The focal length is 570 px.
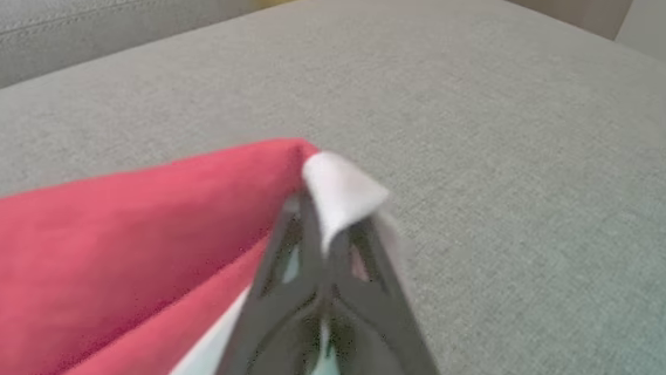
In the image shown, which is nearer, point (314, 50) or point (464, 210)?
point (464, 210)

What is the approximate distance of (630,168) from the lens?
300 mm

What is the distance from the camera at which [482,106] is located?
327mm

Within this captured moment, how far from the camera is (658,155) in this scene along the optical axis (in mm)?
317

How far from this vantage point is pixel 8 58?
42.2 cm

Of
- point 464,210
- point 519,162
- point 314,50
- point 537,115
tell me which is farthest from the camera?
point 314,50

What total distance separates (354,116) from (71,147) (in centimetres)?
13.6

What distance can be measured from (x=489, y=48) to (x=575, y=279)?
0.705 feet

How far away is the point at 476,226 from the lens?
241 millimetres

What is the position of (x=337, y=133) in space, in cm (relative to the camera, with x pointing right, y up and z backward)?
(0.3, 2.7, -28.1)

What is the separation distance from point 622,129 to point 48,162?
11.95 inches

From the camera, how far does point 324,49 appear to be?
36.6 cm

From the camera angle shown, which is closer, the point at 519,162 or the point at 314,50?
the point at 519,162

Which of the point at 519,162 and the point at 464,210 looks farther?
the point at 519,162

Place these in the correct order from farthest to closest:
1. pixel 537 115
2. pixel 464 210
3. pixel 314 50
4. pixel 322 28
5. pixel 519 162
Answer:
pixel 322 28, pixel 314 50, pixel 537 115, pixel 519 162, pixel 464 210

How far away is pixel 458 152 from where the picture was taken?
0.933 ft

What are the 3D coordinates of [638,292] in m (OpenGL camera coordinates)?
(0.122, -0.042, -0.231)

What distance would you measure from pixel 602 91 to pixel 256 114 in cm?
23.0

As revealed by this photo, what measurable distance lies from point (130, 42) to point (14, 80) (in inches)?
4.01

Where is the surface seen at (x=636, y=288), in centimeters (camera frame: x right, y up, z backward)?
(12.1, -4.0, -23.1)

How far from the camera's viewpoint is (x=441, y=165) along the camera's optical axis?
0.892ft

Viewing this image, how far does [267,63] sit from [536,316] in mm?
210

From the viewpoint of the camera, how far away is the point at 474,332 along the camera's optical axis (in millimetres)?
200
